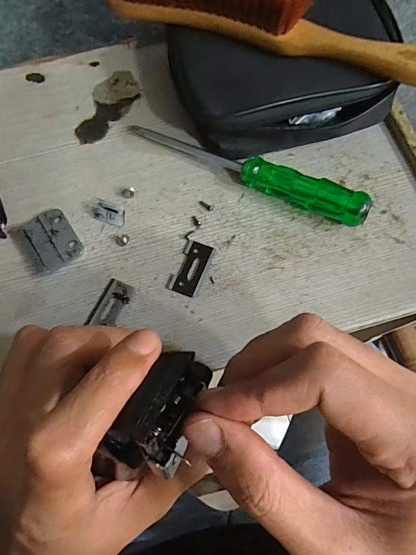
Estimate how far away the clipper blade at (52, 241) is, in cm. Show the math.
Edges: (36, 215), (66, 265)
True size across the line of sight ≈ 4.3 cm
Size in pixels = √((66 - 36)² + (265 - 215)²) = 58 px
Focal length ≈ 370 px
Distance from the camera = focal length × true size / size in pixels = 370 × 4.3 / 58 = 27.4 cm
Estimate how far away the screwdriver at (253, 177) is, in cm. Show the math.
Edges: (128, 128), (369, 212)
True size across the line of sight ≈ 19.1 cm
Size in pixels = √((369 - 128)² + (212 - 128)²) = 255 px
Distance from the camera = focal length × true size / size in pixels = 370 × 19.1 / 255 = 27.7 cm
